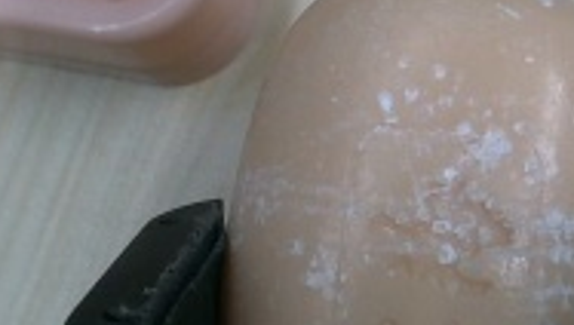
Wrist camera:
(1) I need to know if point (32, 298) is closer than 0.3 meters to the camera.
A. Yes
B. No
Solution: A. Yes
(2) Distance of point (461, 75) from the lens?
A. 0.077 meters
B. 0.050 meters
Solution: A. 0.077 meters
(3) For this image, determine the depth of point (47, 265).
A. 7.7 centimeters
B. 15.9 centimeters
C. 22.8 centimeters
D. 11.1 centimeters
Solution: B. 15.9 centimeters
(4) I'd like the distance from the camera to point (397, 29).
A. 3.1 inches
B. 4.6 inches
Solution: A. 3.1 inches
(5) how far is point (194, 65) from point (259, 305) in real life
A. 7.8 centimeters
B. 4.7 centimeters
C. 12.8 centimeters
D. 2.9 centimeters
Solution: A. 7.8 centimeters
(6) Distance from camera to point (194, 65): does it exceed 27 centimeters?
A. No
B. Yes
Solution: A. No
